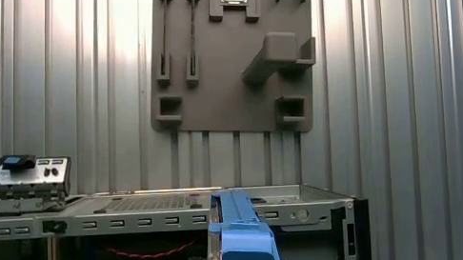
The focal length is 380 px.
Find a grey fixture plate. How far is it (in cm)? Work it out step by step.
Pixel: (212, 24)
Opposite edges: (152, 47), (313, 47)
Apparent span = 313 - 152 = 161 px
True span ≈ 20.0 cm
Depth = focal length · true span / apparent span = 380 · 20.0 / 161 = 47.2 cm
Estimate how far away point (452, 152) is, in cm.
49.9
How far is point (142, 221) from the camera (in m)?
0.30
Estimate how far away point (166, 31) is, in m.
0.48
